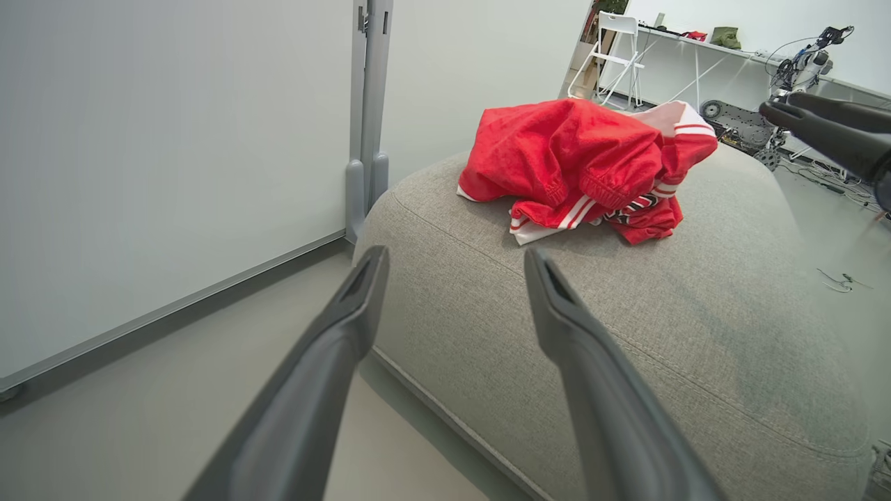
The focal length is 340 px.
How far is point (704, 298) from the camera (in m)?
0.31
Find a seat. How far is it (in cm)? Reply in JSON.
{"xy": [662, 314], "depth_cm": 29.6}
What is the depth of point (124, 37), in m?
0.33
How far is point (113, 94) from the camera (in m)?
0.34
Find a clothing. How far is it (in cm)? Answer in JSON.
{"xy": [585, 163], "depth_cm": 30.8}
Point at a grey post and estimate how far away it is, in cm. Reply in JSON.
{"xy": [367, 118], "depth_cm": 64.7}
